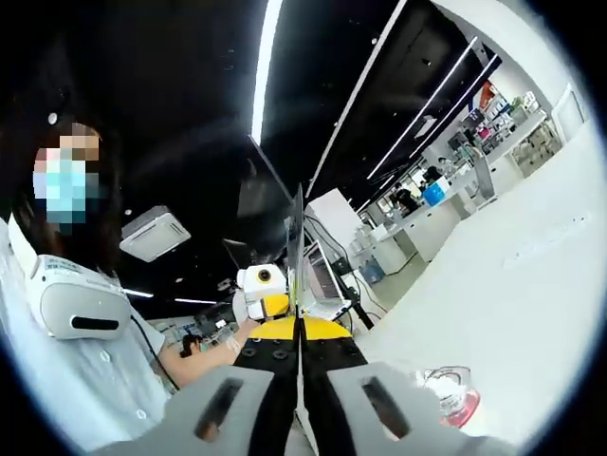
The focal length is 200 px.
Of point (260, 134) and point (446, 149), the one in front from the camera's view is point (260, 134).
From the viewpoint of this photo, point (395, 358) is 36 cm away.
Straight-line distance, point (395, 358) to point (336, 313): 28 cm.
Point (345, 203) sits 489 cm from the camera.
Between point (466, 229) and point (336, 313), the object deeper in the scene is point (466, 229).
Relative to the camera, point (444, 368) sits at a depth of 22 cm.
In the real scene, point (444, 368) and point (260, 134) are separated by 231 cm, point to point.
